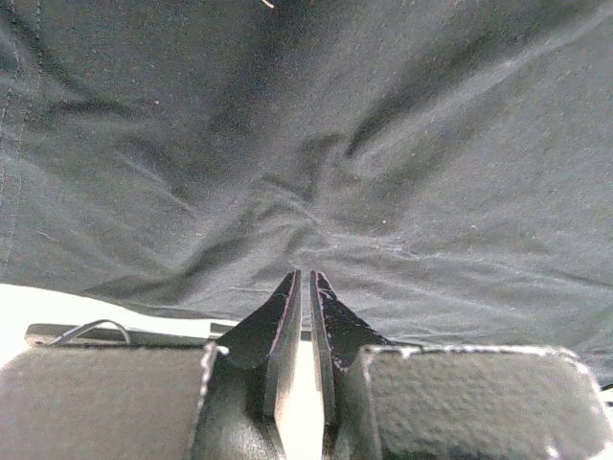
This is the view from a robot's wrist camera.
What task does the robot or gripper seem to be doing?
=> It seems to be handling a dark piece of fabric, perhaps to fold or smooth it.
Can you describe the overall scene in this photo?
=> A dark grey or black piece of fabric with wrinkles and creases fills most of the view, with some stitching along the left side. Below it is a bright white area, with a thin cable at the lower left. Two dark gripper fingers reach up from the bottom edge.
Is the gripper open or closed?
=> Nearly closed, with a narrow gap
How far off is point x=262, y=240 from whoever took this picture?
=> Close to 8.3 inches.
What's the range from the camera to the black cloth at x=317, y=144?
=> 6.5 inches or so.
